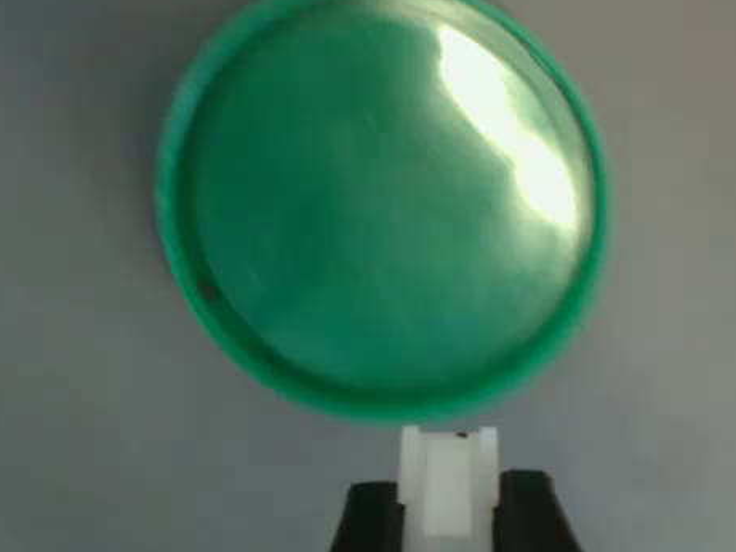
Tell me the distance between the camera and pixel x=202, y=522. In cm, please. Answer in JSON.
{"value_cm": 15.9}
9.1 centimetres — is pixel x=343, y=474 closer than that to the camera? Answer in JSON.
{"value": false}
Pixel x=560, y=384 from pixel x=255, y=503, distance, in cm? Answer in JSON.
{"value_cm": 13.6}
How far does the camera sit from pixel x=546, y=384, in cm? Answer in JSON.
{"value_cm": 16.4}
